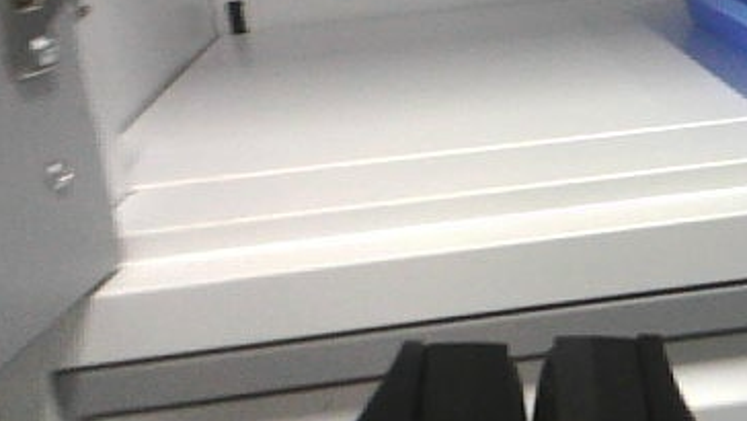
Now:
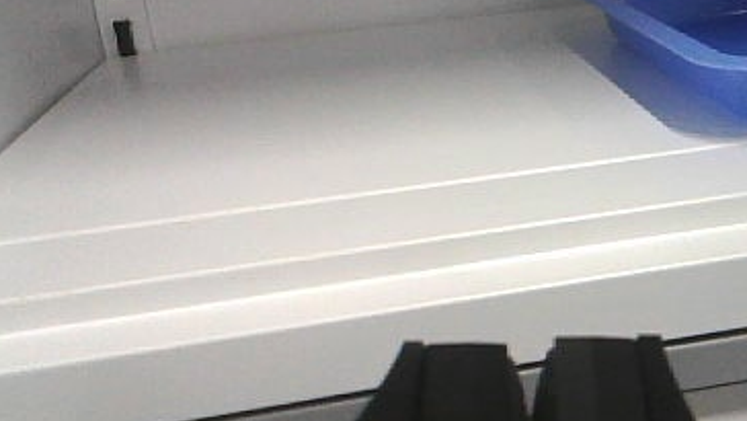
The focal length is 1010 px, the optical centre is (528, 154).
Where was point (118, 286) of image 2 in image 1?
[258, 219]
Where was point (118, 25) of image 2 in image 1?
[232, 5]
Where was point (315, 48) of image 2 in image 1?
[410, 26]
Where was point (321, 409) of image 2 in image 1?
[428, 329]
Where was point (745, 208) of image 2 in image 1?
out of view
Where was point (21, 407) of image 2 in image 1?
[181, 316]
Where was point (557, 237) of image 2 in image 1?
[635, 187]
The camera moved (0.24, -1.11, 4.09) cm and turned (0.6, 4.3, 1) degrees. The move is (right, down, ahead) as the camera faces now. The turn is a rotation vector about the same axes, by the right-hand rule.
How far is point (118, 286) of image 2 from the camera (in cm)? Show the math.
Same point in image 1: (258, 219)
Lens distortion: small
Without the rotation = (258, 219) rotated by (-0.6, -4.3, -1) degrees = (176, 237)
Shift in x = 176 - 118 = 58 px
Pixels from centre = 176 - 528 = -352 px
Depth = (focal length × move right - pixels from centre × move ahead) / shift = (1010 × 0.24 - (-352) × 4.09) / 58 = (242.4 - (-1439.68)) / 58 = 1682.08 / 58 = 29.0 cm
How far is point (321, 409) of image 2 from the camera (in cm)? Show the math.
Same point in image 1: (428, 329)
Lens distortion: small
Without the rotation = (428, 329) rotated by (-0.6, -4.3, -1) degrees = (354, 344)
Shift in y = 344 - 409 = -65 px
Pixels from centre = 344 - 154 = 190 px
Depth = (focal length × move down - pixels from centre × move ahead) / shift = (1010 × (-1.11) - 190 × 4.09) / (-65) = (-1121.1 - 777.1) / (-65) = -1898.2 / (-65) = 29.2 cm
